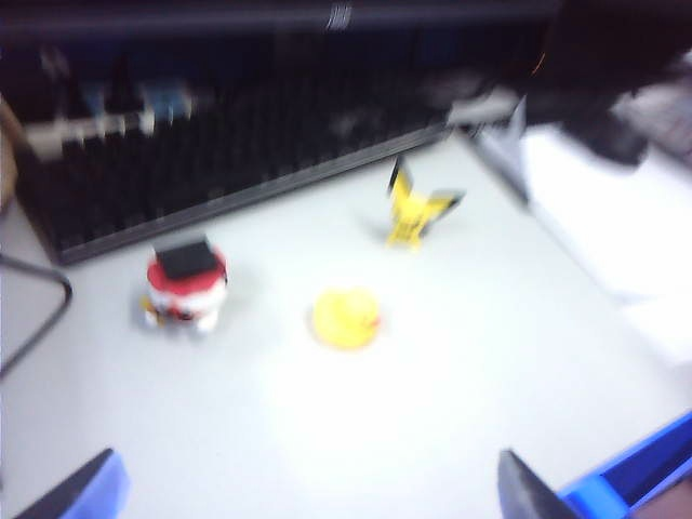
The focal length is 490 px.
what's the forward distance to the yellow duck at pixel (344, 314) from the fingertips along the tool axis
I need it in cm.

Approx. 21.4 cm.

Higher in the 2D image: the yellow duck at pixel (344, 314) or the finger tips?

The yellow duck at pixel (344, 314).

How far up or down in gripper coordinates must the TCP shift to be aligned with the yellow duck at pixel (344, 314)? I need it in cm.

Down by 11.7 cm.

